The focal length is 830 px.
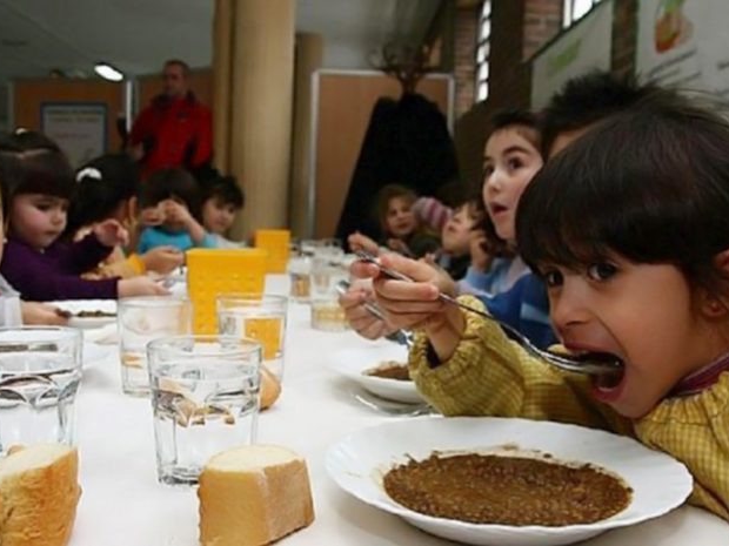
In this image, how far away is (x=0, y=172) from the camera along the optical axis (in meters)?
1.80

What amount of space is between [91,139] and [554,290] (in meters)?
9.13

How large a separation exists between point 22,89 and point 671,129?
958 centimetres

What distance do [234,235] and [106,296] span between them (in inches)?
138

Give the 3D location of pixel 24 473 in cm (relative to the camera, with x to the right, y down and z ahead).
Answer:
(-22, 13, 54)

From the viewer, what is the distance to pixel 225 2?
647 centimetres

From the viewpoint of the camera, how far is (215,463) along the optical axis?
581mm

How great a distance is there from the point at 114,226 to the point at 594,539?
231 centimetres

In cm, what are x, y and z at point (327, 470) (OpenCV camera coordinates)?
(-3, 16, 65)

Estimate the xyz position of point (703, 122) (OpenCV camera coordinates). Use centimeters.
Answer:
(37, -16, 90)

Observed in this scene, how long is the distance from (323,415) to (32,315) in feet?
2.21

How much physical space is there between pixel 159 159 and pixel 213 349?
18.2ft

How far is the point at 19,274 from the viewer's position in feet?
7.57

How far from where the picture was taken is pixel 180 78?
6.32 m

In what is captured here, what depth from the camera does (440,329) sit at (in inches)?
37.0

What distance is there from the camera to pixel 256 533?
0.56m

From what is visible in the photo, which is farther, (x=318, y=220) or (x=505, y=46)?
(x=318, y=220)

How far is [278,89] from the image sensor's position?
5473 millimetres

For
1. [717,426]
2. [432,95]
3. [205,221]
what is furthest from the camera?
[432,95]

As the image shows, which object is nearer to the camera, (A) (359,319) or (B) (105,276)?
(A) (359,319)

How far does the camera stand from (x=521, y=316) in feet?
5.85

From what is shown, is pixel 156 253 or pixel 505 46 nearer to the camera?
pixel 156 253

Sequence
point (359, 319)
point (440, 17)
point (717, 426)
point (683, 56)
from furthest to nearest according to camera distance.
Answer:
point (440, 17) > point (683, 56) > point (359, 319) > point (717, 426)
